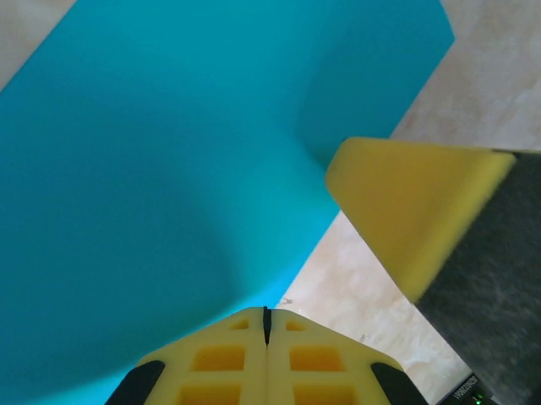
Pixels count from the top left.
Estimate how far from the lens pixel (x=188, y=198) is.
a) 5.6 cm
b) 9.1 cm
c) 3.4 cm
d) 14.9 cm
b) 9.1 cm
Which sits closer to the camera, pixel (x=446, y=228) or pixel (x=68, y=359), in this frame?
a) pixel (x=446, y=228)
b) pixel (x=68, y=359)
a) pixel (x=446, y=228)
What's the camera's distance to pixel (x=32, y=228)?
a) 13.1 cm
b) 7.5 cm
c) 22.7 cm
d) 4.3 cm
b) 7.5 cm
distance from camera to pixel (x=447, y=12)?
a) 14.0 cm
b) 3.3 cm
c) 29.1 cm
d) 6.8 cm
a) 14.0 cm
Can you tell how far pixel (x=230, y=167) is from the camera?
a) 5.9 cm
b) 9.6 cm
b) 9.6 cm
